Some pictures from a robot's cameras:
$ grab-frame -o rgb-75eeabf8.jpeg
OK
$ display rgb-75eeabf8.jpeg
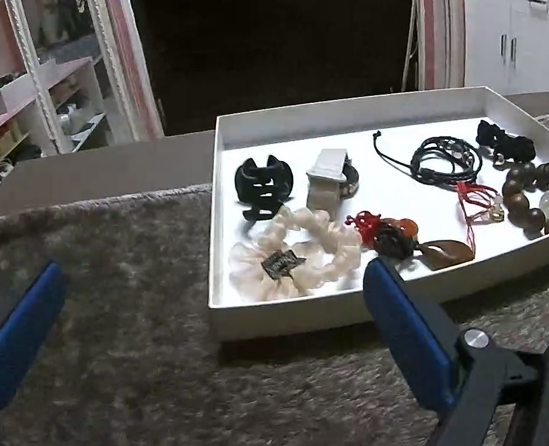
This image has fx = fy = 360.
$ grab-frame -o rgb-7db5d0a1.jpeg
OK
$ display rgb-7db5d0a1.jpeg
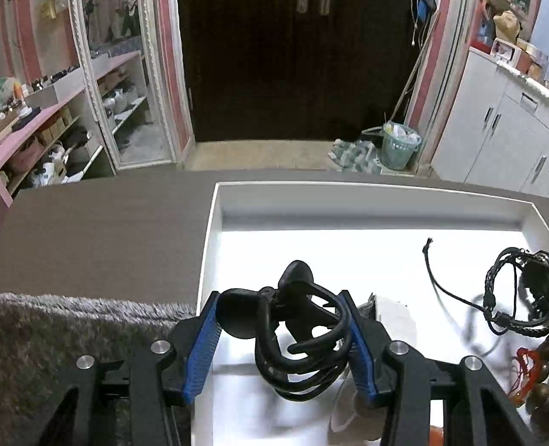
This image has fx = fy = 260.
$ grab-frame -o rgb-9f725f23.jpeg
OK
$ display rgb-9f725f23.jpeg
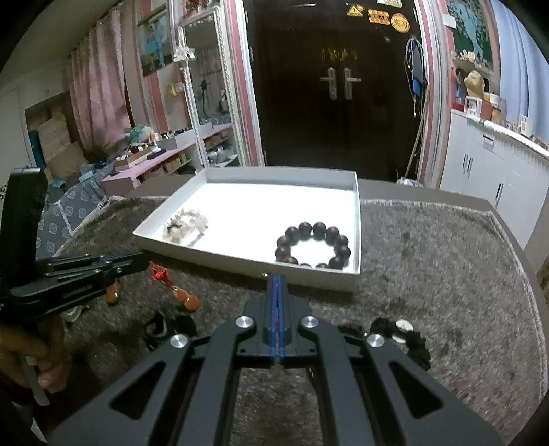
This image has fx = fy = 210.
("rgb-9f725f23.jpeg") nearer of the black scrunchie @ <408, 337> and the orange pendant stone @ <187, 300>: The black scrunchie.
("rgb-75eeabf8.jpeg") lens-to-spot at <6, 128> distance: 113.9 cm.
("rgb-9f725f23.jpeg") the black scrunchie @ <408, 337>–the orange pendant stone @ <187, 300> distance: 23.1 cm.
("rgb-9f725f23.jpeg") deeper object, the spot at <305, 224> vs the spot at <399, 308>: The spot at <305, 224>.
